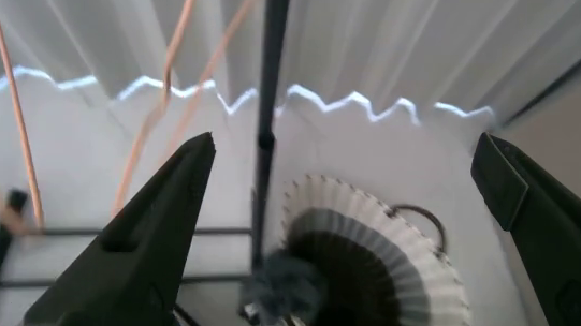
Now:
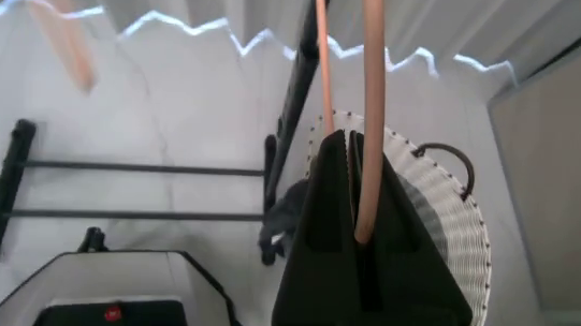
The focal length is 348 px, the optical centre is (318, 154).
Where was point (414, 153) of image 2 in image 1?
[387, 214]
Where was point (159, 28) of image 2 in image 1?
[150, 92]
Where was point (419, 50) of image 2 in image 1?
[400, 101]
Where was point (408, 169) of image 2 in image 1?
[385, 227]
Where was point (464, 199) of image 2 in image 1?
[439, 258]
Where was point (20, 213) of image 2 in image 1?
[7, 283]
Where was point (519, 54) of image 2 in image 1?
[498, 98]
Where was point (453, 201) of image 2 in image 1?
[430, 259]
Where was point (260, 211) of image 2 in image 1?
[248, 271]
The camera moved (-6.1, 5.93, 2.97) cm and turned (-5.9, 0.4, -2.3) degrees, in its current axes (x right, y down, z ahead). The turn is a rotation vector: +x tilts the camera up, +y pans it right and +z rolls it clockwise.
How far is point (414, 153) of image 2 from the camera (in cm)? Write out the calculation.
Same point in image 1: (387, 214)
Lens distortion: small
Without the rotation = (387, 214) rotated by (5.9, -0.4, 2.3) degrees = (382, 180)
Shift in x = 382 - 414 = -32 px
Pixels from centre = 382 - 318 = 64 px
Depth = (focal length × move right - pixels from centre × move ahead) / shift = (348 × (-6.1) - 64 × 2.97) / (-32) = (-2122.8 - 190.08) / (-32) = -2312.88 / (-32) = 72.3 cm
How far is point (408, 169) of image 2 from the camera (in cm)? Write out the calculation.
Same point in image 1: (385, 227)
Lens distortion: small
Without the rotation = (385, 227) rotated by (5.9, -0.4, 2.3) degrees = (379, 193)
Shift in x = 379 - 408 = -29 px
Pixels from centre = 379 - 318 = 61 px
Depth = (focal length × move right - pixels from centre × move ahead) / shift = (348 × (-6.1) - 61 × 2.97) / (-29) = (-2122.8 - 181.17) / (-29) = -2303.97 / (-29) = 79.4 cm
